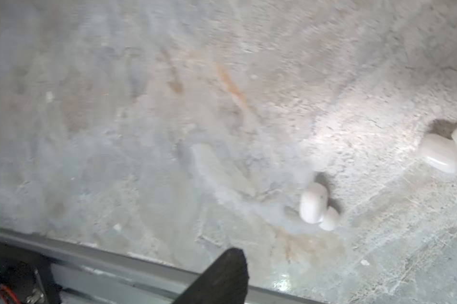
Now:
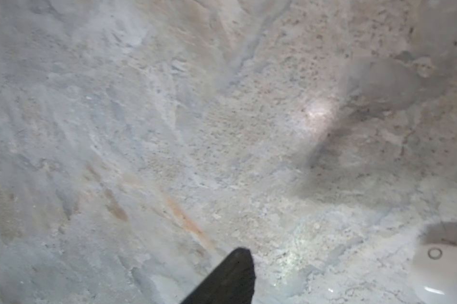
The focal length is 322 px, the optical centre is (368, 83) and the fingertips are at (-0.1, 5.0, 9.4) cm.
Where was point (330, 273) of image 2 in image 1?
[331, 112]
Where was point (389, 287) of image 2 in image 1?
[371, 116]
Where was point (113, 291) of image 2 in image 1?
[156, 169]
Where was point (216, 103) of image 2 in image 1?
out of view
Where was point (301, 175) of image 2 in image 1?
[318, 31]
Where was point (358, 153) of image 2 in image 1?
[355, 8]
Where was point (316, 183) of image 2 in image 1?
[326, 36]
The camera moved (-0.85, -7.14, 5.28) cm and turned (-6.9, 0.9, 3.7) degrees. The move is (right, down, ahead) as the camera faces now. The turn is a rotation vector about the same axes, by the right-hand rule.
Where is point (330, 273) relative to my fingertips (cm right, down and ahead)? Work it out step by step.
Match in image 1: (331, 112)
Lens distortion: small
With the camera's turn undone = (331, 112) rotated by (6.9, -0.9, -3.7) degrees = (327, 76)
Shift in y = 76 - 273 = -197 px
Pixels from centre = 76 - 83 = -7 px
Depth = (focal length * move down - pixels from centre * move ahead) / shift = (322 * (-7.14) - (-7) * 5.28) / (-197) = (-2299.08 - (-36.96)) / (-197) = -2262.12 / (-197) = 11.5 cm
Right of the camera ≈ -1.3 cm
Down from the camera ≈ 6.3 cm
From the fingertips = (right, down, depth) - fingertips = (-1.3, 6.3, 11.5) - (-0.1, 5.0, 9.4) = (-1.2, 1.3, 2.1) cm
If I closed now, would that point be between the fingertips? no
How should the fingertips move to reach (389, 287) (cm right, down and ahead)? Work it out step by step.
Match in image 1: (371, 116)
Lens distortion: small
With the camera's turn undone = (371, 116) rotated by (6.9, -0.9, -3.7) degrees = (367, 77)
Shift in y = 77 - 287 = -210 px
Pixels from centre = 77 - 83 = -6 px
Depth = (focal length * move down - pixels from centre * move ahead) / shift = (322 * (-7.14) - (-6) * 5.28) / (-210) = (-2299.08 - (-31.68)) / (-210) = -2267.4 / (-210) = 10.8 cm
Right of the camera ≈ 0.7 cm
Down from the camera ≈ 6.4 cm
From the fingertips = (right, down, depth) - fingertips = (0.7, 6.4, 10.8) - (-0.1, 5.0, 9.4) = (0.8, 1.4, 1.4) cm
If I closed now, would that point be between the fingertips? no
